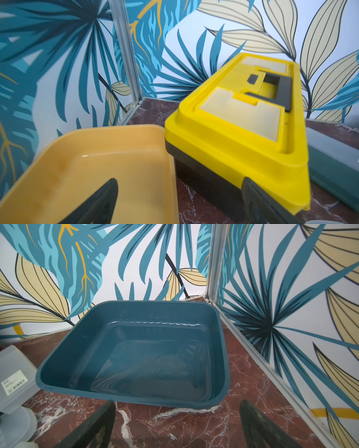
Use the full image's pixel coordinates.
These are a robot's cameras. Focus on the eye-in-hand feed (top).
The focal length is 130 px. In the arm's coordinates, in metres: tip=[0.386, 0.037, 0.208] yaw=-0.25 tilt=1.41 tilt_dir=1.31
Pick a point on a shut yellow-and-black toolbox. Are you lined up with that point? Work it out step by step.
Shut yellow-and-black toolbox: at (243, 120)
Going straight down, the gripper lands at: (178, 187)
Offset right in the image ≈ 0.081 m
Offset up in the image ≈ 0.075 m
Image right, in the arm's axes = (cos(yaw), sin(yaw)) = (cos(-0.25), sin(-0.25)) = (0.969, -0.247)
Image up, in the arm's axes = (-sin(yaw), cos(yaw)) = (0.247, 0.969)
Move = offset right × image right + offset up × image up = 0.081 × (0.969, -0.247) + 0.075 × (0.247, 0.969) = (0.097, 0.053) m
New position = tip + move = (0.386, 0.037) + (0.097, 0.053) = (0.483, 0.090) m
Length of the move = √(0.097² + 0.053²) = 0.111 m
Lined up (within 0.02 m)? 0.111 ≥ 0.02, so no
